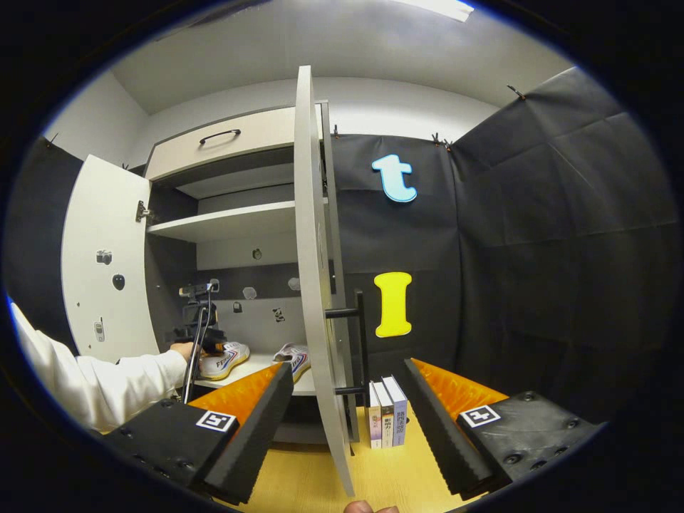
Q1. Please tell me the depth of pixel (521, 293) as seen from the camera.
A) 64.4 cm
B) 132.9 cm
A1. A

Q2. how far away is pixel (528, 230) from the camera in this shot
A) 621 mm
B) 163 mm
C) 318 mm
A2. A

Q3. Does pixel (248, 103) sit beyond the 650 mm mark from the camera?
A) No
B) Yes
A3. B

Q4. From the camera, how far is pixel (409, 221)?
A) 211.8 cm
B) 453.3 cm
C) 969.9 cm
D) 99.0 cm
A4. D

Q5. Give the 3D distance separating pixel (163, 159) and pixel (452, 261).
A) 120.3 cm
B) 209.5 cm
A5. A

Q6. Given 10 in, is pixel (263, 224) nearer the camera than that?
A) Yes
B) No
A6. B

